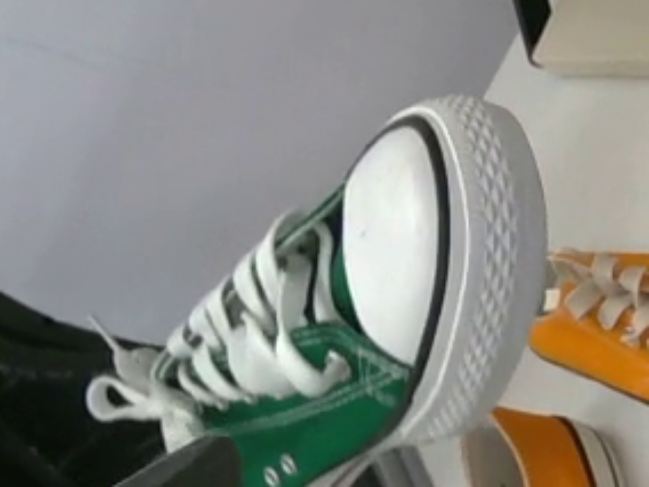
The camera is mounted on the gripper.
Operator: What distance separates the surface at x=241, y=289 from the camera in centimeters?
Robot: 28.9 cm
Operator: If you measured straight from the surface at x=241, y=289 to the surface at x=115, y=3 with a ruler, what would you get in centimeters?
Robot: 53.5 cm
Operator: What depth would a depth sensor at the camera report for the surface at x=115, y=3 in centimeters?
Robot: 76.6 cm
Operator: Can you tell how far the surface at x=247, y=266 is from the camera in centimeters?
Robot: 28.9 cm
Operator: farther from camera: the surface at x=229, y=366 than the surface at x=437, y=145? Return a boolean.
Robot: true
